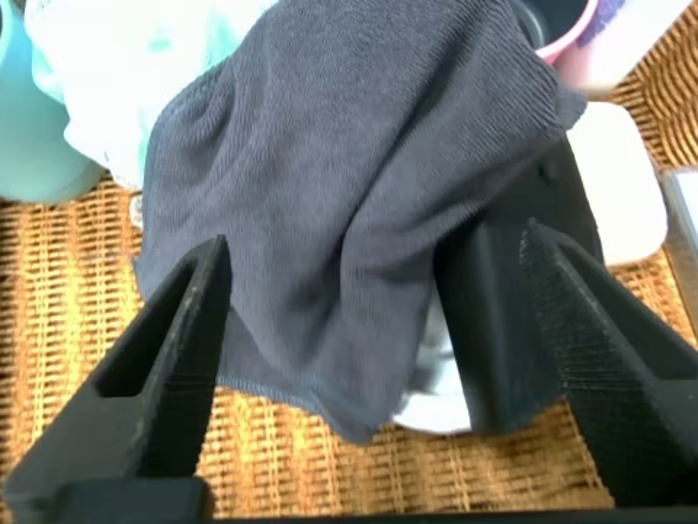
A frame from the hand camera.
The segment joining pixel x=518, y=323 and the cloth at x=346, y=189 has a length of 3.0 inches.
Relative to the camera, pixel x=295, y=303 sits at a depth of 7.1 inches.
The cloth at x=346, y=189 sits 6.3 inches from the camera.
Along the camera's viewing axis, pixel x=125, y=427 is 2.7 inches out.
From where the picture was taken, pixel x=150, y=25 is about 6.9 inches away.
